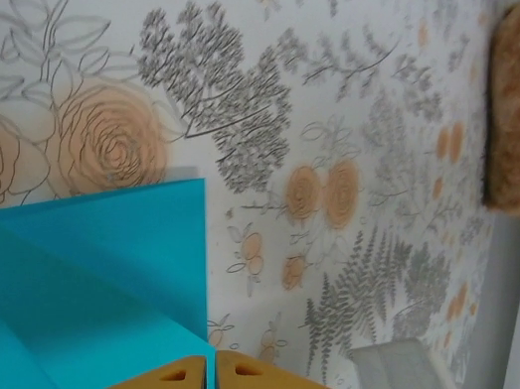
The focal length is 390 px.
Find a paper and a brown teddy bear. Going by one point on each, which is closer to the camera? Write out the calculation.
Paper: pixel (88, 287), depth ≈ 10.9 cm
Brown teddy bear: pixel (505, 107), depth ≈ 39.0 cm
Depths: 10.9 < 39.0
Answer: paper
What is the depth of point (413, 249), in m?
0.32
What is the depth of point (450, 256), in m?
0.41
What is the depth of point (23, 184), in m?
0.10
